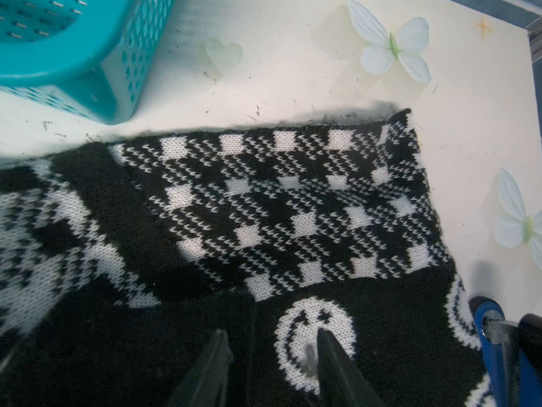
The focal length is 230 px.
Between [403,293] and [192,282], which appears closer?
[192,282]

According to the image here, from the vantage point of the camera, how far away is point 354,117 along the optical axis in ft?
0.78

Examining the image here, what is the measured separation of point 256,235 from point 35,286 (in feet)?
0.43

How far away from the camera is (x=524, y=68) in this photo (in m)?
0.32

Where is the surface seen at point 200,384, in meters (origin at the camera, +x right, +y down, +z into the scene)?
(-0.020, 0.048, 0.063)

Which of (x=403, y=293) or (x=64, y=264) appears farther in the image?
(x=403, y=293)

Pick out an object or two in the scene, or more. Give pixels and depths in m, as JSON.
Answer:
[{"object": "basket", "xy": [78, 70], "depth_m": 0.083}]

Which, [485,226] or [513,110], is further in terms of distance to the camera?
[513,110]

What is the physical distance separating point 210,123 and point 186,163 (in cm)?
4.3

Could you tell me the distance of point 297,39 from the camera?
0.779 feet

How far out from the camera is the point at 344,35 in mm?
254

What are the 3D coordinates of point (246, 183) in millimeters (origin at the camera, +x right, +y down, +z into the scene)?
(-20, -14, 182)

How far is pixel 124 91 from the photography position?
14.6 cm

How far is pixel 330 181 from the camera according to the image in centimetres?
20.6

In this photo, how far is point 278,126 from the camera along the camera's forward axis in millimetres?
214

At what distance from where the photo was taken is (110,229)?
0.15 meters

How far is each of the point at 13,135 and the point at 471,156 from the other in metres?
0.43

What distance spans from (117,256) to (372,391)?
153 mm
